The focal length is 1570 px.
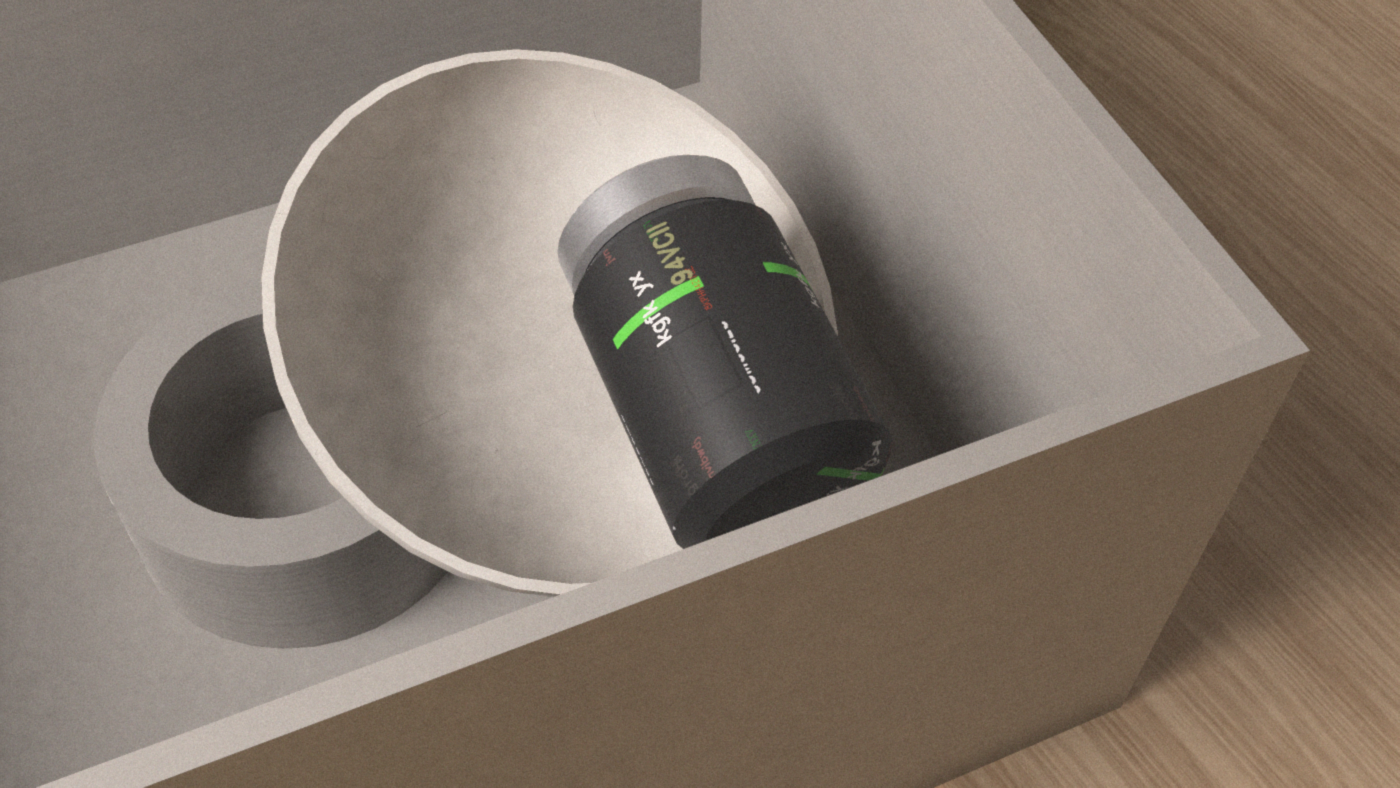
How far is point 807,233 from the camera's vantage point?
457 millimetres

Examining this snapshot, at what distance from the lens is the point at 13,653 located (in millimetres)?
465

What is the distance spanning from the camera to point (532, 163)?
1.553 feet

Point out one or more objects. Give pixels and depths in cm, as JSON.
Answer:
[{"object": "bowl", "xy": [478, 311], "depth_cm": 46.6}]

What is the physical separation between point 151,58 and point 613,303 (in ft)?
0.687

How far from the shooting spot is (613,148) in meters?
0.474

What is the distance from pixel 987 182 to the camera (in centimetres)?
42.2

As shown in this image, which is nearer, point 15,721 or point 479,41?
point 15,721

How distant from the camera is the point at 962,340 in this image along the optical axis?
0.468 m

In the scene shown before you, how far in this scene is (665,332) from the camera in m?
0.384

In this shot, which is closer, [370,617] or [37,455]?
[370,617]

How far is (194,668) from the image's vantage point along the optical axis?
1.518ft

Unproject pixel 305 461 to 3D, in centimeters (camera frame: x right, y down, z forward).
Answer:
(-12.8, 2.2, 50.7)

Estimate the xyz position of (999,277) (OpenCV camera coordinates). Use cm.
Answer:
(8.3, -3.2, 43.3)

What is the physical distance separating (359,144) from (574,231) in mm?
71

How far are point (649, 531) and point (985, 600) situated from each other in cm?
11.7

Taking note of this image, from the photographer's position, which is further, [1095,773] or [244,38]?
[244,38]

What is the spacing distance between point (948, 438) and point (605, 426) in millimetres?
113
